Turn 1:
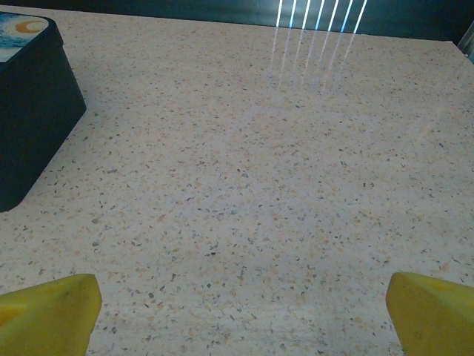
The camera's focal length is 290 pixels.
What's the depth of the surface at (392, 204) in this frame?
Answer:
roughly 219 millimetres
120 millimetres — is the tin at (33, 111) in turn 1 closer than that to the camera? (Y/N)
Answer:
N
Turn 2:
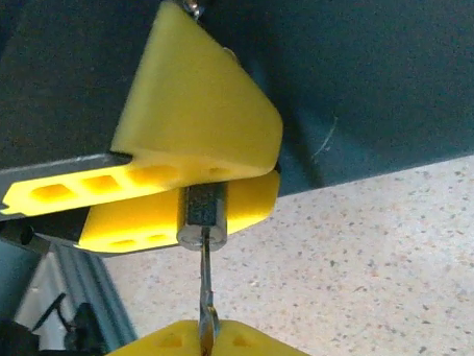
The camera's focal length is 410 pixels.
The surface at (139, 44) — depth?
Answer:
roughly 81 millimetres
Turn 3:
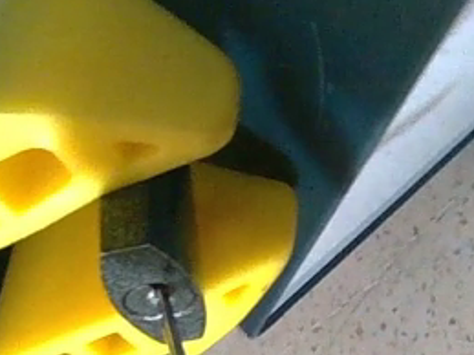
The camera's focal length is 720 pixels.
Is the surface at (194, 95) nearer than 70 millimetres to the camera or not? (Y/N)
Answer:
N
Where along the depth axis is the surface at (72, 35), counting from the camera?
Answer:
roughly 93 millimetres
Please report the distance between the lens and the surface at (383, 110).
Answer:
roughly 98 millimetres
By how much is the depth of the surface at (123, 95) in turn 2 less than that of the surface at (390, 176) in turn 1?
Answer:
160 millimetres
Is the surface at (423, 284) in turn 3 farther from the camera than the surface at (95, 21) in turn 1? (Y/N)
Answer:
N
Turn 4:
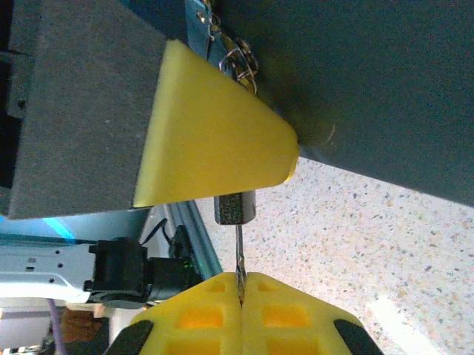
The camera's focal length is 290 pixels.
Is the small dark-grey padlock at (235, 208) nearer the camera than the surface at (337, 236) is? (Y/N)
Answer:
Y
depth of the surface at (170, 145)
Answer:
roughly 57 millimetres
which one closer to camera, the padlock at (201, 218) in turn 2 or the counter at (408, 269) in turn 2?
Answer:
the padlock
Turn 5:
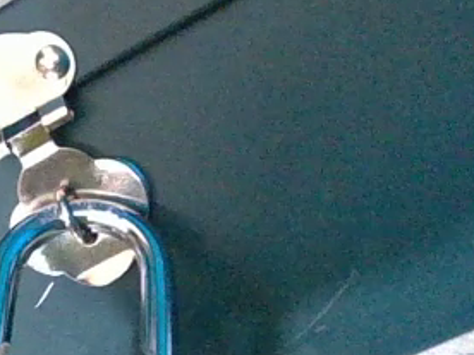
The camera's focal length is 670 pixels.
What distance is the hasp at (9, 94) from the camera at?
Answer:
roughly 112 millimetres
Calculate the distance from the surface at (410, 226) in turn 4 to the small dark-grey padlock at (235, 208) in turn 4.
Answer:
roughly 157 millimetres
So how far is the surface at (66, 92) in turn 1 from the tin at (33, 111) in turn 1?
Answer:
roughly 41 millimetres
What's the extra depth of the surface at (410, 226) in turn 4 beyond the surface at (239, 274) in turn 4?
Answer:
roughly 105 millimetres
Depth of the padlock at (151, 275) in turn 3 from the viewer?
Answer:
roughly 99 millimetres
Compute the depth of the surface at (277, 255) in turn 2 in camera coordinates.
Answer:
roughly 311 millimetres
